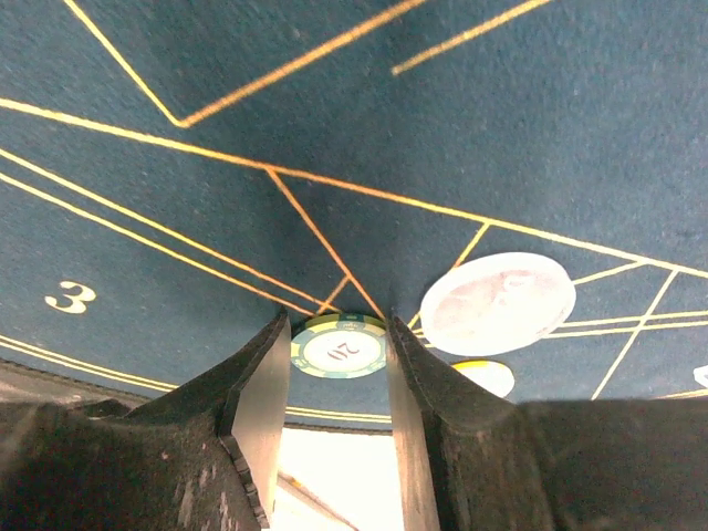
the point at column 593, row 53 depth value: 86 mm.
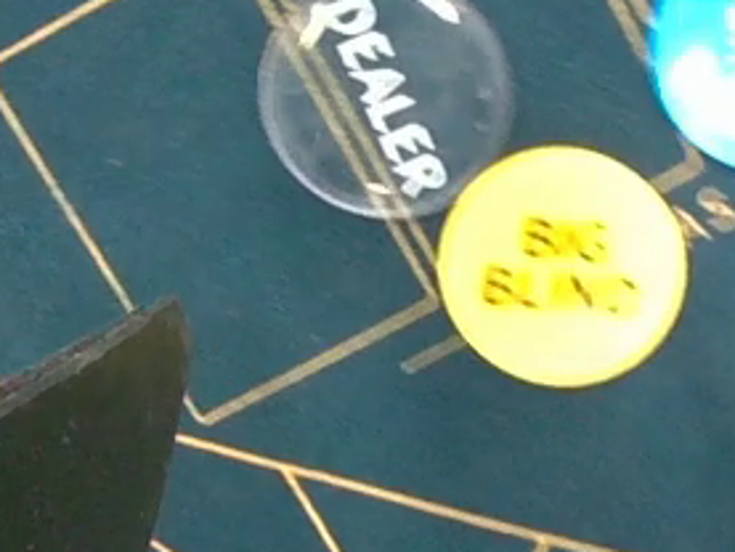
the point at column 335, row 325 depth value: 231 mm.
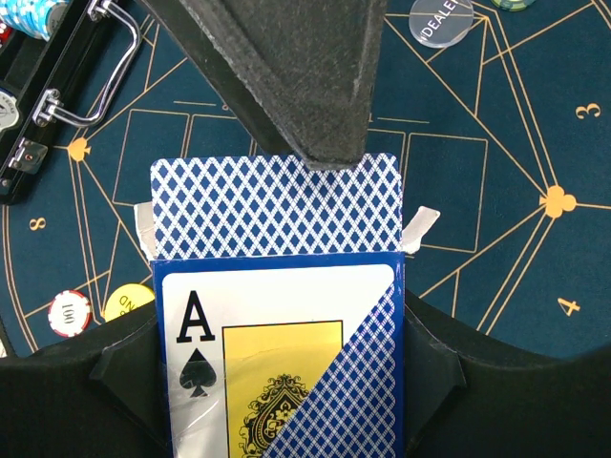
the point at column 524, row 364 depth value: 62 mm.
